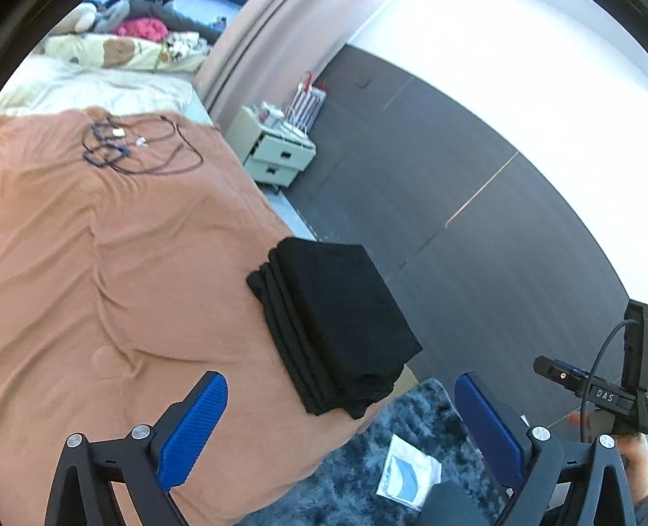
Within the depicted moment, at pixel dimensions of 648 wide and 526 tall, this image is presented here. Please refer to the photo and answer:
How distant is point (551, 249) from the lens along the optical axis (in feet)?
2.869

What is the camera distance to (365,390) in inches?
15.78

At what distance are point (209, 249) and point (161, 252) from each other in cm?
9.9

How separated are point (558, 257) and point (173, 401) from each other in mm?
1316

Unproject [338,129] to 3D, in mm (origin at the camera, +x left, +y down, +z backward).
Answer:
(-79, -809, -1541)

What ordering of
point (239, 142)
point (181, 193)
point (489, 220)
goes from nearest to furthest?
point (181, 193)
point (489, 220)
point (239, 142)

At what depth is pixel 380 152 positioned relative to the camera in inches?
54.43

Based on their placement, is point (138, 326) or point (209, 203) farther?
point (209, 203)

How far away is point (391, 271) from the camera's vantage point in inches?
53.45

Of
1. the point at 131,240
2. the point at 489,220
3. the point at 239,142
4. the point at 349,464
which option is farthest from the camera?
the point at 239,142

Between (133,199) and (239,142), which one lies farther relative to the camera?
(239,142)

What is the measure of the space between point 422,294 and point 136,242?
1.182 meters

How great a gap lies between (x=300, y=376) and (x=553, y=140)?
1.358 m

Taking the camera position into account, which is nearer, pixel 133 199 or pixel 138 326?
pixel 138 326

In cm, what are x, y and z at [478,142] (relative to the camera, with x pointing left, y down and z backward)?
(-70.1, -58.3, -106.1)

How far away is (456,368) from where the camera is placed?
3.757 ft

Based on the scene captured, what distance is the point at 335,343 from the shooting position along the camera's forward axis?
15.66 inches

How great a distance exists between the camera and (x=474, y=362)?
1090 millimetres

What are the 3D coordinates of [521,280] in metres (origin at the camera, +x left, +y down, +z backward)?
(-0.835, 0.051, -0.961)

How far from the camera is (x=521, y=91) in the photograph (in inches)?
35.11

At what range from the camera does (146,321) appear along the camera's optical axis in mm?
327

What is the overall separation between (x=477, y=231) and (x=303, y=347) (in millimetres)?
1011

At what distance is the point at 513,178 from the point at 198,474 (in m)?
1.374
